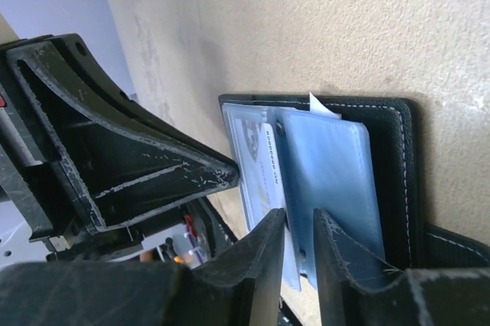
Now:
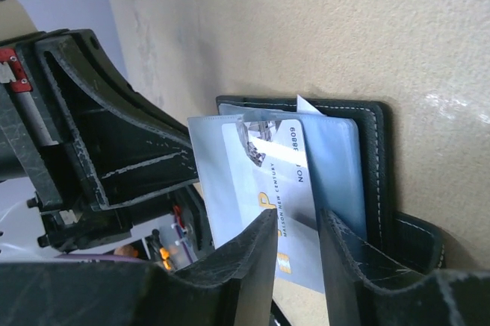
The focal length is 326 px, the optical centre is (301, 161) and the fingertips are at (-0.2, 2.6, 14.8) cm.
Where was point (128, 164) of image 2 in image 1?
[125, 181]
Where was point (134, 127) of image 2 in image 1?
[127, 139]
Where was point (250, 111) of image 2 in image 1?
[260, 110]
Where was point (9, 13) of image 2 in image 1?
out of view
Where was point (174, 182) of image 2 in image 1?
[177, 197]
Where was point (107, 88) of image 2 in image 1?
[95, 98]
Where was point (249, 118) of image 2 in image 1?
[258, 119]
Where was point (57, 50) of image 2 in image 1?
[31, 58]
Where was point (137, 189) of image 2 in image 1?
[136, 207]
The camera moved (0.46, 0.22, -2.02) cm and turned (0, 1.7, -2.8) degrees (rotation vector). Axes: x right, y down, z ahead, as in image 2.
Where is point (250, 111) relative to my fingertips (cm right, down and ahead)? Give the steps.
In image 1: (260, 110)
Lens distortion: small
Corrected for the turn = (260, 110) rotated by (0, -1.7, 2.8) degrees = (253, 108)
Shift in x = 253 - 250 = 3 px, too small to triangulate
Depth by eye ≈ 16.9 cm
Right of the camera = (x - centre x) × depth / focal length = (250 - 301) × 16.9 / 326 = -2.6 cm
Down from the camera = (y - centre y) × depth / focal length = (111 - 161) × 16.9 / 326 = -2.6 cm
Offset = (right, down, depth) - fingertips = (-2.6, -2.6, 16.9) - (-0.2, 2.6, 14.8) = (-2.4, -5.2, 2.1) cm
Between the fingers? no
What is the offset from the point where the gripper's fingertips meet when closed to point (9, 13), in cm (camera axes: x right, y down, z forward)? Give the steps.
In image 1: out of view, so can't triangulate
Depth by eye ≈ 16.6 cm
Right of the camera ≈ -15.1 cm
Down from the camera ≈ -7.7 cm
Offset = (right, down, depth) - fingertips = (-15.1, -7.7, 16.6) - (-0.2, 2.6, 14.8) = (-14.9, -10.3, 1.8) cm
Between the fingers? no
